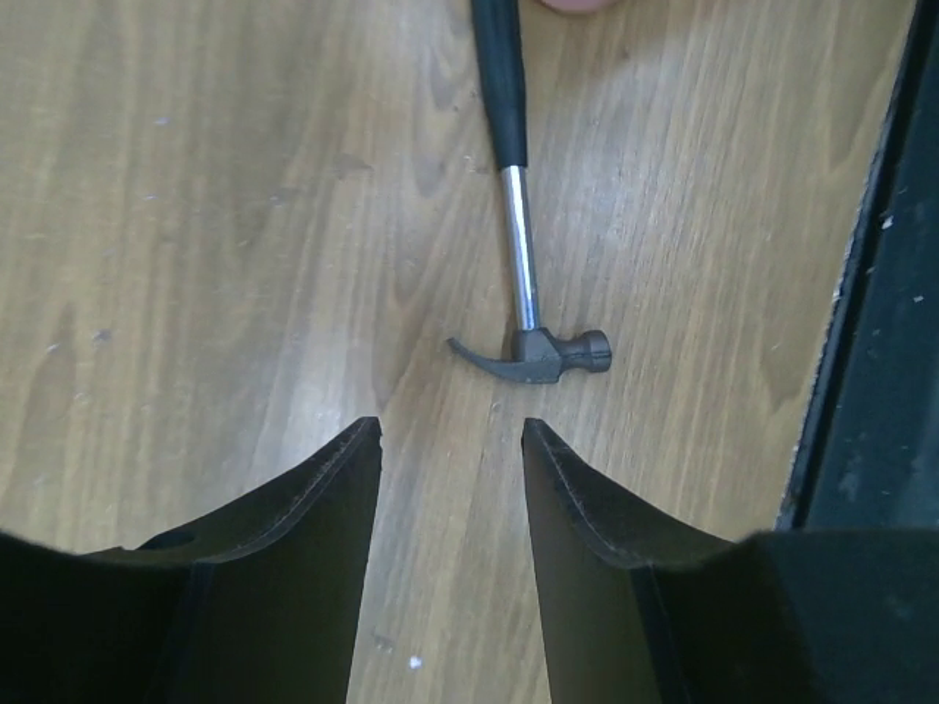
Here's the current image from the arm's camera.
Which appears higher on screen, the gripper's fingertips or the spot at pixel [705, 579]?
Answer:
The gripper's fingertips.
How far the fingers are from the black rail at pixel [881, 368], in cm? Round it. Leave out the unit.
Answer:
22
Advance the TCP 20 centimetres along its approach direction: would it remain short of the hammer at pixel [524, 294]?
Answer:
Nope.
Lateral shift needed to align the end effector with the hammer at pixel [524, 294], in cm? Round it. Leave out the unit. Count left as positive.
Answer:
-3
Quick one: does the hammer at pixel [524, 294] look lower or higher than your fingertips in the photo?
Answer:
Higher.
